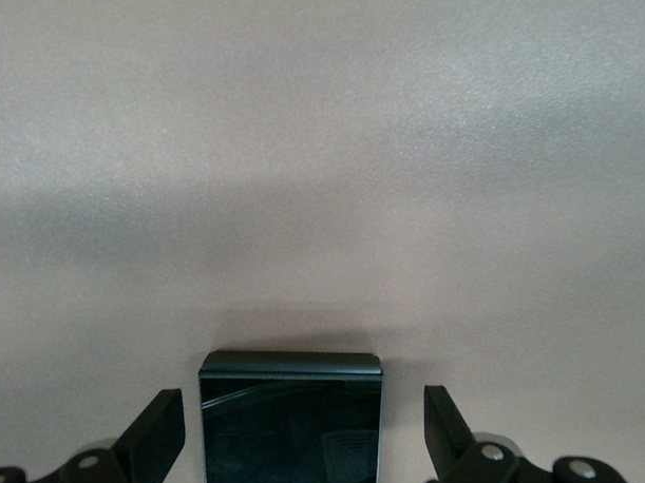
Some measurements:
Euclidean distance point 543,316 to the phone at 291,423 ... 111mm
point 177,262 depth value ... 164mm
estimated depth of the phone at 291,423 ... 161mm
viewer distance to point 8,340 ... 171mm
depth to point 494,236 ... 160mm
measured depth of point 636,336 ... 166mm
